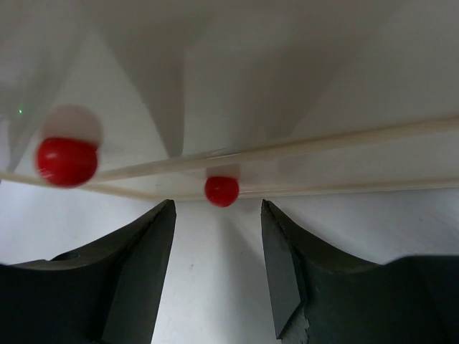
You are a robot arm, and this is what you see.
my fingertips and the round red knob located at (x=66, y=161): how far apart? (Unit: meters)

0.08 m

